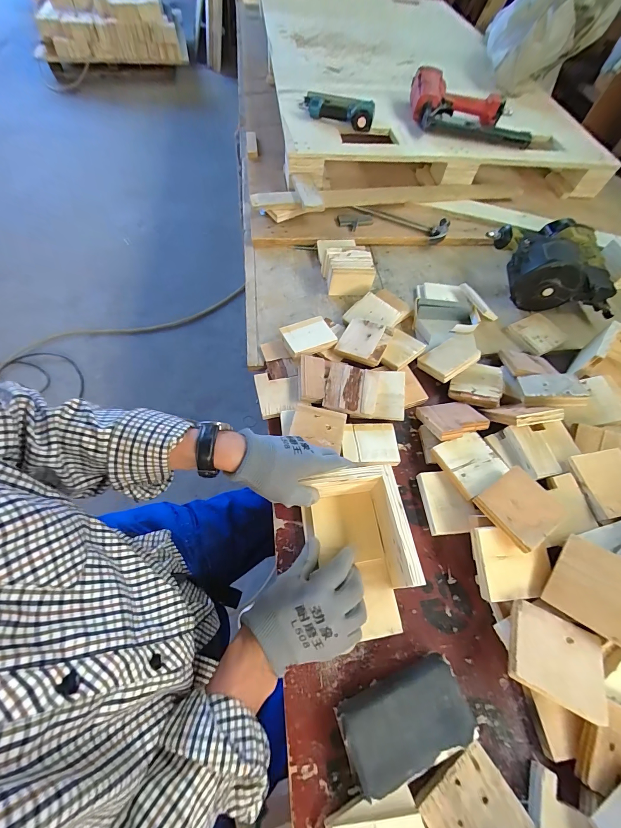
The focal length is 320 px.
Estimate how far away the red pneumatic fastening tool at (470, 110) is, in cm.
89.5
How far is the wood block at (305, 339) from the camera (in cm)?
60.8
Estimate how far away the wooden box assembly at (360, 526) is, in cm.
40.4
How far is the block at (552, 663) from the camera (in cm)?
36.2
